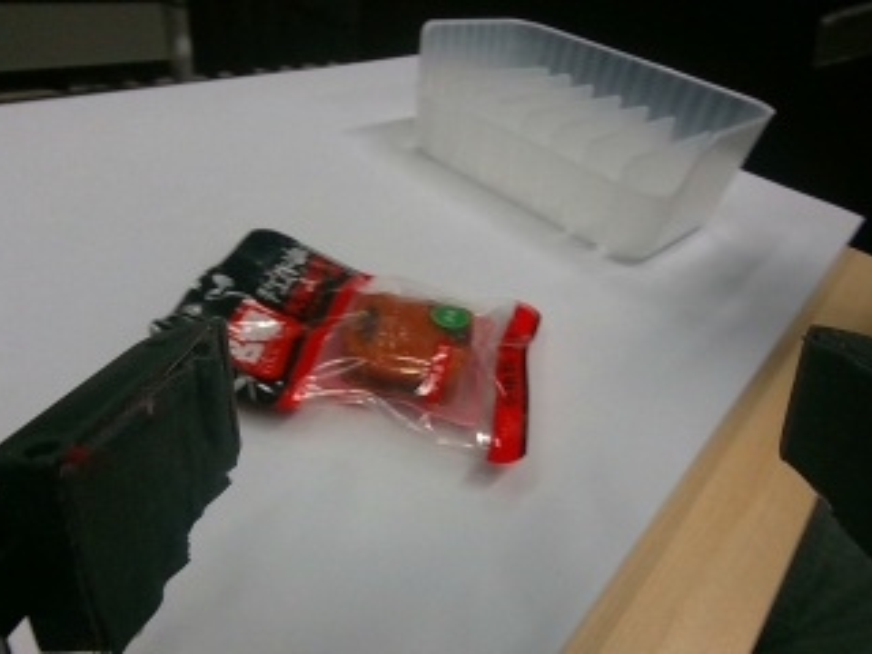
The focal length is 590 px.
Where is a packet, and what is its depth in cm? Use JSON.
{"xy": [352, 336], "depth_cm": 25.3}
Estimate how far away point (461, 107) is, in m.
0.417
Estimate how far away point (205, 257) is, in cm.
31.5
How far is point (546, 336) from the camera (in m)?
0.310
